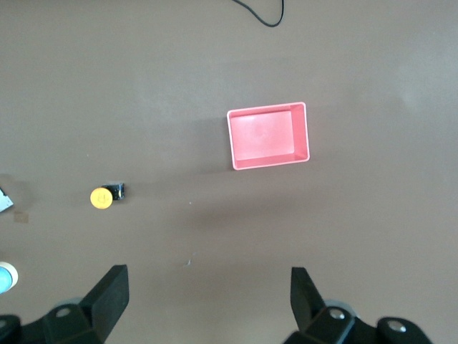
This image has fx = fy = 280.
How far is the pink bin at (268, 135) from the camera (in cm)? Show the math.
Physical span ≈ 15.2 cm
Opposite edges: (230, 140), (306, 131)
Span in pixels = sqrt((306 - 230)^2 + (140 - 131)^2) = 77 px
Depth = focal length * physical span / span in pixels = 280 * 15.2 / 77 = 55.3 cm
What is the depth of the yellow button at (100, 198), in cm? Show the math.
Physical span ≈ 3.9 cm
Opposite edges: (90, 198), (112, 198)
Span in pixels = 112 - 90 = 22 px
Depth = focal length * physical span / span in pixels = 280 * 3.9 / 22 = 49.6 cm
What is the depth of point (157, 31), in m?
0.535
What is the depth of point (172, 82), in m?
0.551
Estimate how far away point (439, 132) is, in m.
0.597
